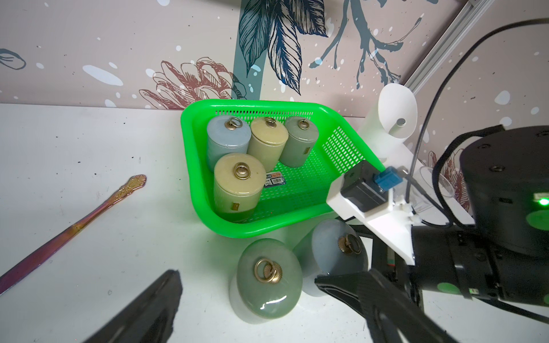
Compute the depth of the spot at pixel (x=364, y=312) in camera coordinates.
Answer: 9.5 centimeters
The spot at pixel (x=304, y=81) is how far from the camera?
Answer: 60.7 centimeters
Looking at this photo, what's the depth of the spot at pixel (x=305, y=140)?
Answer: 40.1 centimeters
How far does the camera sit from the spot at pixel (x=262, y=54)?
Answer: 50.7 centimeters
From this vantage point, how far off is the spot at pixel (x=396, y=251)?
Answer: 18.3 centimeters
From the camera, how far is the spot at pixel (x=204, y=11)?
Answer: 40.4 centimeters
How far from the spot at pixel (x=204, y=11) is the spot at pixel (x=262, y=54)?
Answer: 15.8 centimeters
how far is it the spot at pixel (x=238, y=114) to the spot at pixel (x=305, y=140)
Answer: 15.1 centimeters
